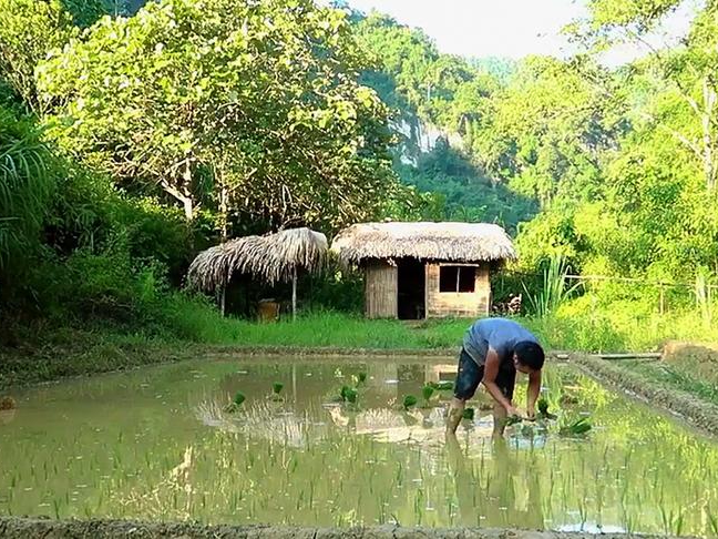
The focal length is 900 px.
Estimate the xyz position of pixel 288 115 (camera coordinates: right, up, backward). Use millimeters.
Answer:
(-1325, 2895, -16979)

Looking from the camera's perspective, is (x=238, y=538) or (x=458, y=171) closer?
(x=238, y=538)

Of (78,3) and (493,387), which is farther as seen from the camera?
(78,3)

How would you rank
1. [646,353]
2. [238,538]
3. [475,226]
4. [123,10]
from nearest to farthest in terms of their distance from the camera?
[238,538], [646,353], [475,226], [123,10]

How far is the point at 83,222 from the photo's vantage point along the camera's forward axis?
12.8 meters

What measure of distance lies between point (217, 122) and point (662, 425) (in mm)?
11706

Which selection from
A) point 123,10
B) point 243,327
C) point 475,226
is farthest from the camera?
point 123,10

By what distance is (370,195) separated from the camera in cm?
1956

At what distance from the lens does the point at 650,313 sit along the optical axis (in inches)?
600

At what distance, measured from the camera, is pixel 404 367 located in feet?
38.1

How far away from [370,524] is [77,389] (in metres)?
5.92

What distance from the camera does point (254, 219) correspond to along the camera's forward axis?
64.5ft

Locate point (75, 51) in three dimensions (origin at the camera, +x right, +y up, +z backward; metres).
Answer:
(-4.95, 3.81, -15.81)

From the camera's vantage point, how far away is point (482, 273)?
60.8ft

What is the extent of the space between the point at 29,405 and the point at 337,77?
12.8 meters

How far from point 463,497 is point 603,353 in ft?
25.8

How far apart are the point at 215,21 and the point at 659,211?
8.84 metres

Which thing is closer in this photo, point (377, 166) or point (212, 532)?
point (212, 532)

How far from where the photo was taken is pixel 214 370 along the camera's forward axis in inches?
439

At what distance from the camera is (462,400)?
240 inches

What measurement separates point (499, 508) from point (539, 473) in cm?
82

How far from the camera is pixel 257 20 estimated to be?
54.0 feet

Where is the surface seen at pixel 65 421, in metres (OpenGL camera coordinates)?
(-2.27, -1.18, -6.99)
